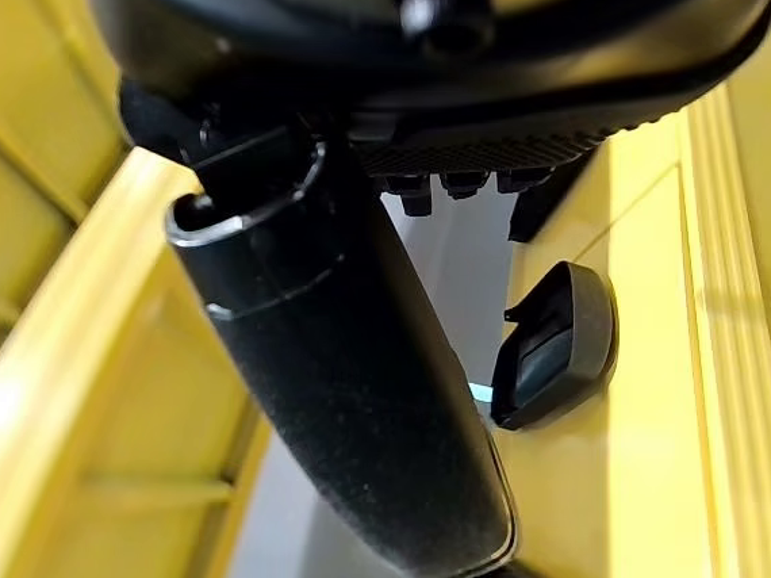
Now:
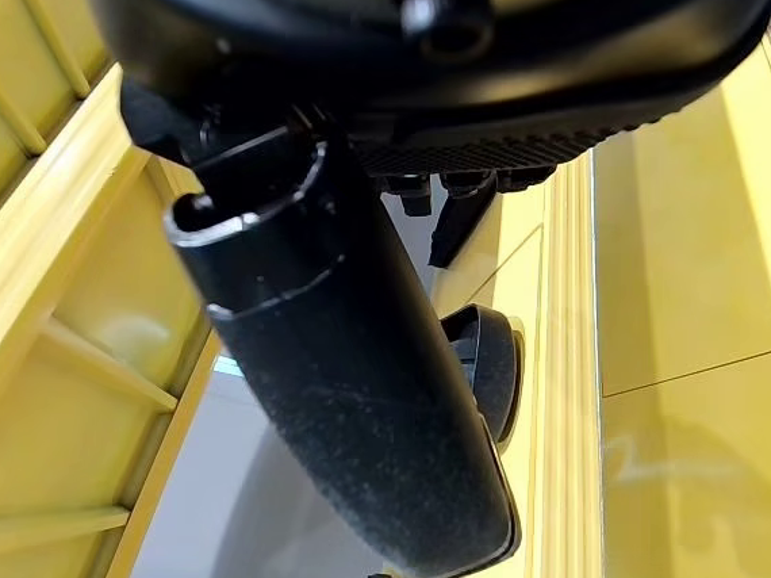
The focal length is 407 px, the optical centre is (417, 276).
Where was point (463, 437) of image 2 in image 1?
on the gripper
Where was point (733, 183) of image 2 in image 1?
out of view
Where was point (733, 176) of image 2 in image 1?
out of view
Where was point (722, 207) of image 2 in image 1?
out of view
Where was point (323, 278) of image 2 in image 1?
on the gripper
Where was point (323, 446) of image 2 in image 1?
on the gripper
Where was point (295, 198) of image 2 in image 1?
on the gripper
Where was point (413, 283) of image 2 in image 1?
on the gripper
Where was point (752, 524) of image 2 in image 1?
out of view
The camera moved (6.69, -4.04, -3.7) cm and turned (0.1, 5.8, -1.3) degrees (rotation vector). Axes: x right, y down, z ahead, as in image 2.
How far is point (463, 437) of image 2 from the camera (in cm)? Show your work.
In image 1: it moves with the camera, so can't triangulate
Depth ≈ 7.6 cm
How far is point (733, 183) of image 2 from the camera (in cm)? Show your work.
In image 1: out of view, so can't triangulate
Depth ≈ 65.5 cm
